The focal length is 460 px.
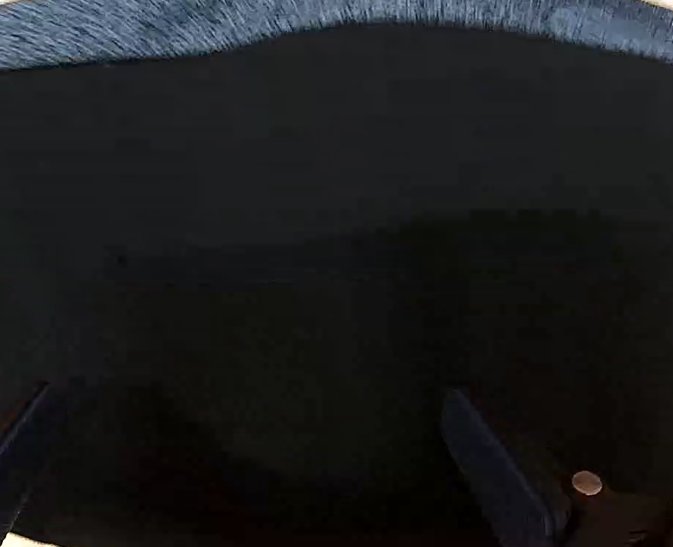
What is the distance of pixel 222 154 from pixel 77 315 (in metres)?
0.068

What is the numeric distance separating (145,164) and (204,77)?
0.038 m

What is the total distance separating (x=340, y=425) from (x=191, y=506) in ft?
0.168

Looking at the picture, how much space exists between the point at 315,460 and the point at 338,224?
7.1cm

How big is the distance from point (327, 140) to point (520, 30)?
0.096 m

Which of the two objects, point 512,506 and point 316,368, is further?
point 316,368

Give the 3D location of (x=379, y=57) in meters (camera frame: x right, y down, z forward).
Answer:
(0.018, -0.075, 0.150)

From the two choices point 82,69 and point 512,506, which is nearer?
point 512,506

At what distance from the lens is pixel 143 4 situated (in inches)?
5.67

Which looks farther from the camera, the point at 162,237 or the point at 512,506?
the point at 162,237

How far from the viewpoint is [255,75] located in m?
0.146

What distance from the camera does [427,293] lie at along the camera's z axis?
13.7 cm

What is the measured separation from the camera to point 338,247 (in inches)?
5.45

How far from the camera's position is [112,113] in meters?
0.140

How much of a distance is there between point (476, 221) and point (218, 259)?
0.082m

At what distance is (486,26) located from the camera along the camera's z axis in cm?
15.3

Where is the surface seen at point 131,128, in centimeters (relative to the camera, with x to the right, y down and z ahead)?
(-6.8, -4.9, 13.9)

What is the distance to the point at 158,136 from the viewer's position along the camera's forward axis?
139mm

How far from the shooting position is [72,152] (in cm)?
13.5

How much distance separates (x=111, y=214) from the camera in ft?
0.432

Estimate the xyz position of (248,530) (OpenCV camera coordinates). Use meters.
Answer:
(-0.023, 0.078, 0.122)
